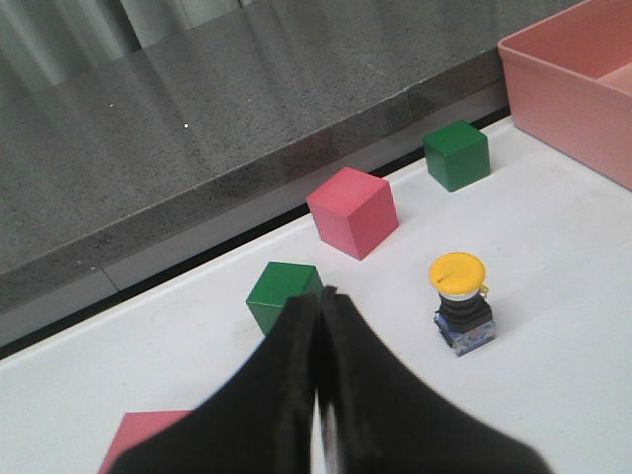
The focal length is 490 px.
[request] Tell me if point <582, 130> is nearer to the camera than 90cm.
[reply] Yes.
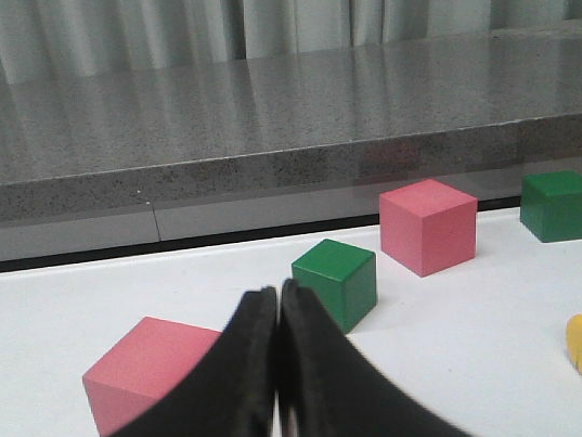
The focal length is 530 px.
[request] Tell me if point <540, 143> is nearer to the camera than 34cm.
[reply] No.
